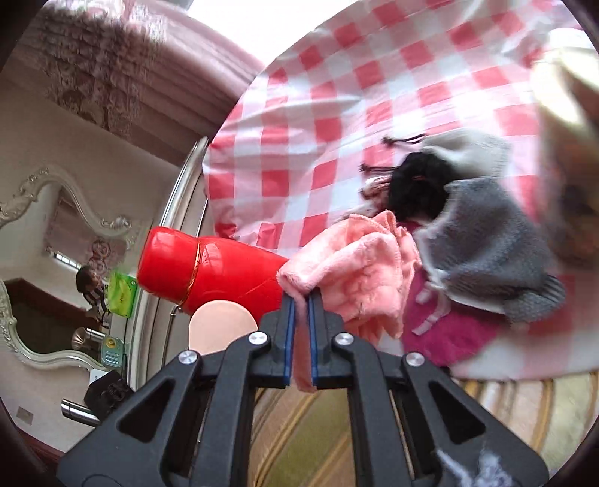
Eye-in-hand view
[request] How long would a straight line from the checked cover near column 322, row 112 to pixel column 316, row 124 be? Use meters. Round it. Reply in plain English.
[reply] Straight-line distance, the checked cover near column 322, row 112 to pixel column 316, row 124: 0.03 meters.
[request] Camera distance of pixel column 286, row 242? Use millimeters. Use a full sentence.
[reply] The camera sees pixel column 286, row 242 at a depth of 403 millimeters.
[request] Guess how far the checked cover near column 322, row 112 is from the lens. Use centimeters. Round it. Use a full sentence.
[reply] The distance between the lens and the checked cover near column 322, row 112 is 41 centimeters.
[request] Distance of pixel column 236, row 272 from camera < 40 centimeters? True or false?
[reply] True.
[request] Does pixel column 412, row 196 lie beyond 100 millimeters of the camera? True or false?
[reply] True.
